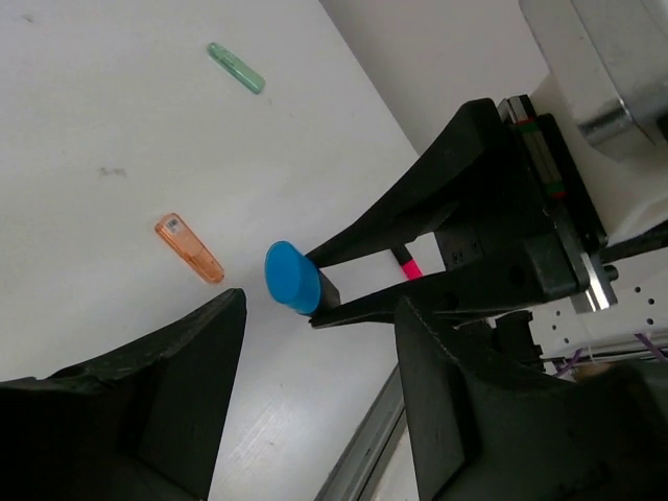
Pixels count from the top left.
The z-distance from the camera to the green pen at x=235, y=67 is 54 cm.
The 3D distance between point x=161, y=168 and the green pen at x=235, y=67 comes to 20 cm.
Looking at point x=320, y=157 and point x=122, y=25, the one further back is point x=320, y=157.
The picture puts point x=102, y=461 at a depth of 6 cm.
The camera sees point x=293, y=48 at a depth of 66 cm.
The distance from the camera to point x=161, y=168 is 43 cm.
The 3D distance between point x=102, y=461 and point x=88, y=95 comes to 45 cm.
